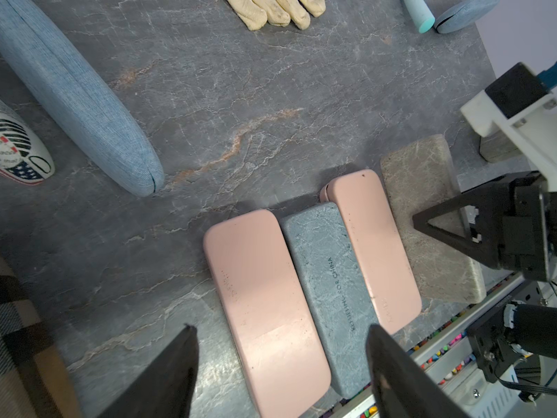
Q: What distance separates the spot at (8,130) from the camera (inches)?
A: 5.3
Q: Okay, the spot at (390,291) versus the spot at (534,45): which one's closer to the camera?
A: spot at (390,291)
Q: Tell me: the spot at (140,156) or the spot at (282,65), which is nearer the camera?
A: spot at (140,156)
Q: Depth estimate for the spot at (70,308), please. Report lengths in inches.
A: 6.9
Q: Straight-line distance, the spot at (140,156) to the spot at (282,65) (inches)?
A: 8.3
